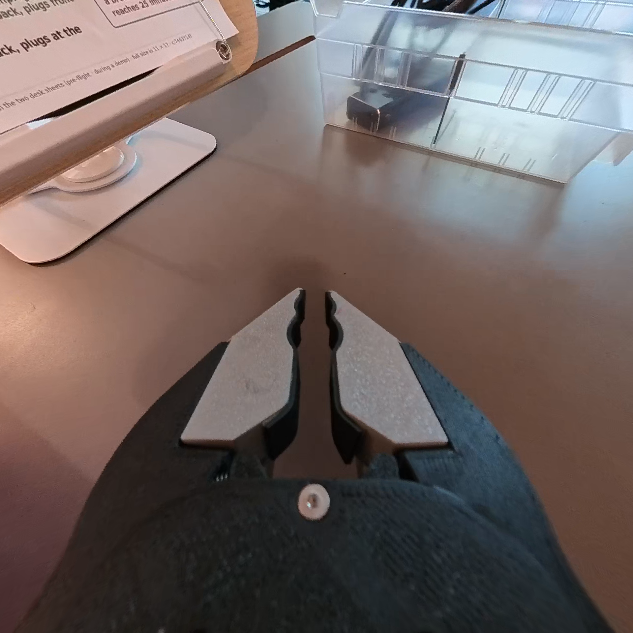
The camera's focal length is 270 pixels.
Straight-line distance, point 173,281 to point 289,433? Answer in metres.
Around 0.186 m
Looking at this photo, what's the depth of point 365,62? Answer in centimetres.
Around 25.2 cm
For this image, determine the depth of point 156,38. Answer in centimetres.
Around 19.0 cm
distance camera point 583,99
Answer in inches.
Around 8.1 in
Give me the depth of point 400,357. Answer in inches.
Around 3.5 in
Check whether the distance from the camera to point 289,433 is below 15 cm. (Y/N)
Y
